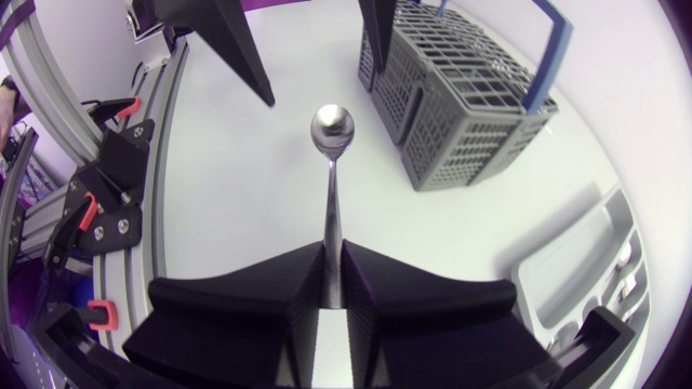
| the surface at 443,170 to the grey cutlery basket at 465,103 depth separation | 68 mm |
